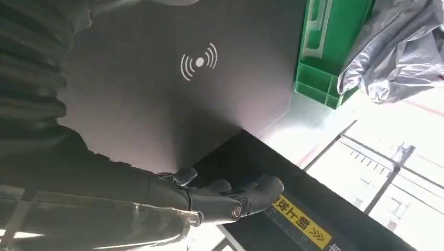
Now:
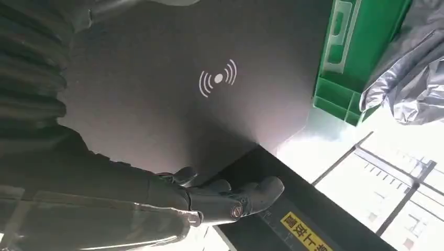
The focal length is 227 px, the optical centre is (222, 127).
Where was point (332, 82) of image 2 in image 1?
[312, 67]
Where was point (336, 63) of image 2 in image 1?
[315, 48]
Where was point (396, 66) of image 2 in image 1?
[368, 48]
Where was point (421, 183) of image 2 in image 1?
[401, 167]
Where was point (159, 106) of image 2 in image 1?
[142, 89]
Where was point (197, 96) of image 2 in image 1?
[179, 80]
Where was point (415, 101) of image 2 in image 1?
[387, 81]
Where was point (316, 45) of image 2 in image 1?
[295, 31]
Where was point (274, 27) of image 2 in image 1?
[251, 12]
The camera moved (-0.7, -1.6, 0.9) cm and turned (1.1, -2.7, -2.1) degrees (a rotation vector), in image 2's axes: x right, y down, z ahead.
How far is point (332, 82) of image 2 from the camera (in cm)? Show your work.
Same point in image 1: (312, 67)
Lens distortion: small
With the camera's turn undone = (312, 67) rotated by (-1.1, 2.7, 2.1) degrees = (326, 74)
Shift in y = 74 - 82 = -8 px, too small to triangulate
Estimated depth ~ 39.5 cm
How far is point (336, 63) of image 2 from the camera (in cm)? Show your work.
Same point in image 1: (315, 48)
Lens distortion: small
With the camera's turn undone = (315, 48) rotated by (-1.1, 2.7, 2.1) degrees = (330, 55)
Shift in y = 55 - 63 = -8 px, too small to triangulate
Estimated depth ~ 38.5 cm
